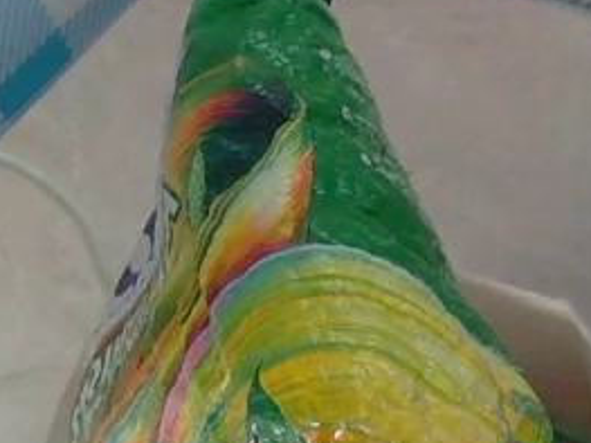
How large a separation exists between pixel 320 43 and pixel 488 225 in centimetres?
46.0

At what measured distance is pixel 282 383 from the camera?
0.10 meters

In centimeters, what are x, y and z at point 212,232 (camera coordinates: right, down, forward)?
(-1.1, 0.2, 11.9)

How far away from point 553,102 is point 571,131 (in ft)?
0.10

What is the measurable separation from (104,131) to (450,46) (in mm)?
275

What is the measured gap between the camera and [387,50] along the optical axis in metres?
0.68

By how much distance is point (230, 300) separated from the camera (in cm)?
10.8

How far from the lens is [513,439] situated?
9.8 centimetres

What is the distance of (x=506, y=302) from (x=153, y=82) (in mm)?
514

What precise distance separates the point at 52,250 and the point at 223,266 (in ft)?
1.83

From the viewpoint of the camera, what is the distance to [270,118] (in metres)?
0.12

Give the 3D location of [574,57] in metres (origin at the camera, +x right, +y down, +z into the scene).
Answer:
(0.206, -0.121, 0.636)

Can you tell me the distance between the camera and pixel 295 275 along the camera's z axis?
10.2cm

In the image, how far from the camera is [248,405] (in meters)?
0.10

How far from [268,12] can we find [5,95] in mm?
706

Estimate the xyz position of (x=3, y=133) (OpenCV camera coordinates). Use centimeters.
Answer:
(-25.3, -7.6, 79.8)

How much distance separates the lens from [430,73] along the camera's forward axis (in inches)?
25.97

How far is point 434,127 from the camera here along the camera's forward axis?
63.0cm
